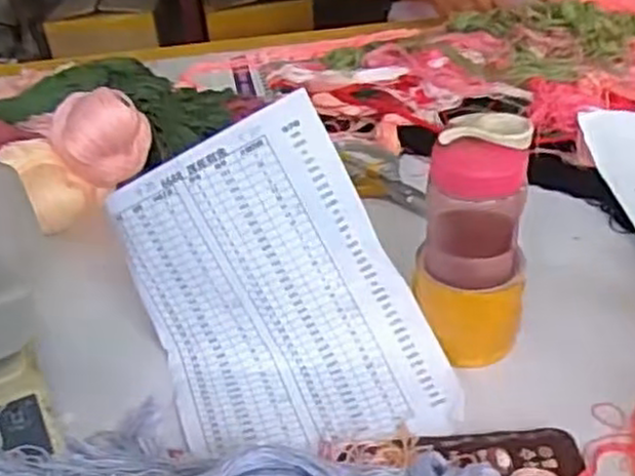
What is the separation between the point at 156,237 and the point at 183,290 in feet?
0.16

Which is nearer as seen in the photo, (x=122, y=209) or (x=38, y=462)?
(x=38, y=462)

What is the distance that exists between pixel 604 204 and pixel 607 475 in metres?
0.32

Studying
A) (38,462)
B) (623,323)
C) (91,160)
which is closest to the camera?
(38,462)

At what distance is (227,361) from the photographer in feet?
1.99

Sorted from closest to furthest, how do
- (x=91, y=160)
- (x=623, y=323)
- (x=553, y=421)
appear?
(x=553, y=421), (x=623, y=323), (x=91, y=160)

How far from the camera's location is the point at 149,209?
0.58 m

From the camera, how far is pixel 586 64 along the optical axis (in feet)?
2.90

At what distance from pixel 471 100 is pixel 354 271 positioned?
0.36 metres

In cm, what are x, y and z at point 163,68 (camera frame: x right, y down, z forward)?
(-21.7, -23.8, 106.6)

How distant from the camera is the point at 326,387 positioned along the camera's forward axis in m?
0.58

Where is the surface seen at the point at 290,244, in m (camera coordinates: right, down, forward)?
(-0.021, 0.005, 0.580)

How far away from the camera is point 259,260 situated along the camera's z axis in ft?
1.90

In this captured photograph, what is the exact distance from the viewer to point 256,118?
0.56 m

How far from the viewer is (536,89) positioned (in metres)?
0.84

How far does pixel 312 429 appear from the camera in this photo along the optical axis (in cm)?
55.0

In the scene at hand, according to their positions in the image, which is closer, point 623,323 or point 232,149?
point 232,149

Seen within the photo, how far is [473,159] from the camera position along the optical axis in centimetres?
51.8

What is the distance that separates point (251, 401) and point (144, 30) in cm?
184.5

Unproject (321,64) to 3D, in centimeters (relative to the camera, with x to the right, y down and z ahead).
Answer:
(0.4, -22.0, 97.4)

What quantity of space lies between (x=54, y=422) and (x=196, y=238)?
17.0cm

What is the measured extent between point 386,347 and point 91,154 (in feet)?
1.07

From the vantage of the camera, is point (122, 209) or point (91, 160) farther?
point (91, 160)
